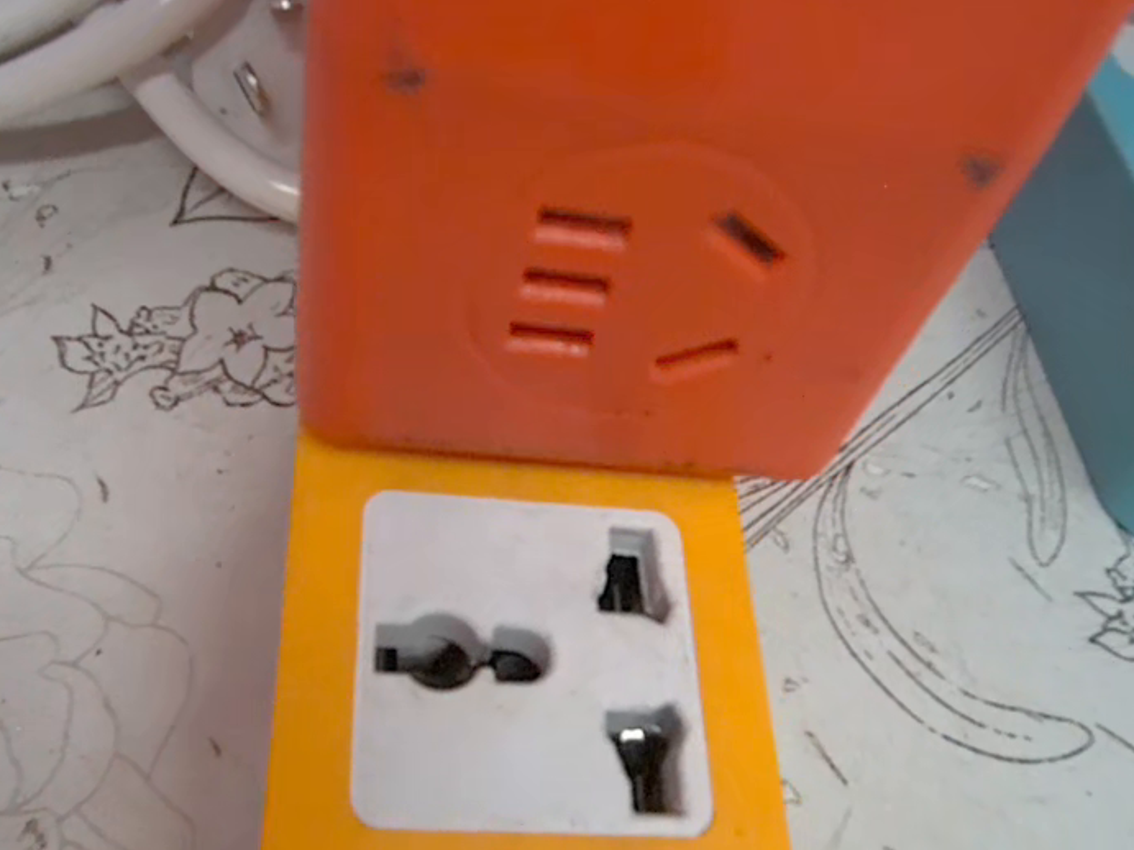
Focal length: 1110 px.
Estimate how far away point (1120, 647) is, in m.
0.15
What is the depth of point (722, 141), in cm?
8.1
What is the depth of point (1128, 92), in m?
0.16
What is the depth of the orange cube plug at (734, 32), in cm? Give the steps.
Actual span: about 5.6 cm
Edges: (309, 18), (1109, 46)
Span in pixels = sqrt((1109 - 309)^2 + (46 - 18)^2) = 800 px
Depth = focal length * actual span / span in pixels = 1110 * 5.6 / 800 = 7.8 cm
